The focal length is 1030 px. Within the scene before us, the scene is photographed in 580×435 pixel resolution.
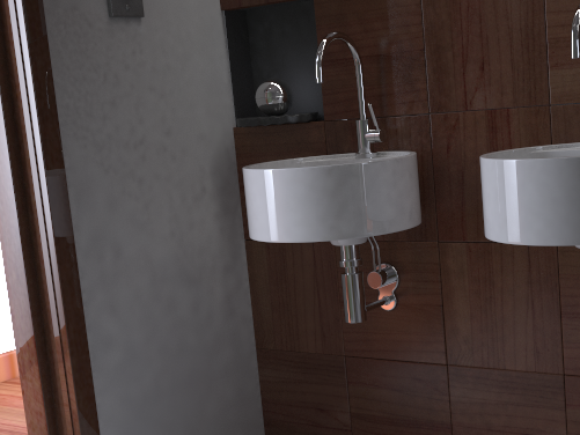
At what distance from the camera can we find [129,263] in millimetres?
2578

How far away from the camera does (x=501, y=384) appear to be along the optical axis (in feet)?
8.17

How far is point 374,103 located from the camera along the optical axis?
2598mm

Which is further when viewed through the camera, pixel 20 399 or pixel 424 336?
pixel 20 399

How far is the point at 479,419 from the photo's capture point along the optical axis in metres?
2.54

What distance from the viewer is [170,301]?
2.69 meters

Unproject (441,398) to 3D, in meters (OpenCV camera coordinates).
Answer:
(0.39, 0.47, 2.60)

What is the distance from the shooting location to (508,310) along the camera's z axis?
2.45m

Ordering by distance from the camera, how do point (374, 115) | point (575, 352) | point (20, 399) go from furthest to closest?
1. point (20, 399)
2. point (374, 115)
3. point (575, 352)

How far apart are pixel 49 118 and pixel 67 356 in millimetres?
554

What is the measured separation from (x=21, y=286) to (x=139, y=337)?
1.07ft

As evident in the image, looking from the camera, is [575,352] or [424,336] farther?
[424,336]

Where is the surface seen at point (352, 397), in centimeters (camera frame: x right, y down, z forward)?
(17, 49, 278)

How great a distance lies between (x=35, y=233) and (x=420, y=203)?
929 mm

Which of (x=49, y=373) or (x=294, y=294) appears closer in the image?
(x=49, y=373)

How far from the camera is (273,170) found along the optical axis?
230 cm

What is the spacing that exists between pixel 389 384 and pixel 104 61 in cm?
109

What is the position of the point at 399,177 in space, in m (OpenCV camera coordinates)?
(0.25, -0.09, 2.31)

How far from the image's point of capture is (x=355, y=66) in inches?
100

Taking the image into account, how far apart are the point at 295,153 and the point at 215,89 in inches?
11.3

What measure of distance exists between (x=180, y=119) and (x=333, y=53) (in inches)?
17.3

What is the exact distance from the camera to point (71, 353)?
2.43 m

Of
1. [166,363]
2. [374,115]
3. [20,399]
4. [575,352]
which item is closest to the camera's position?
[575,352]
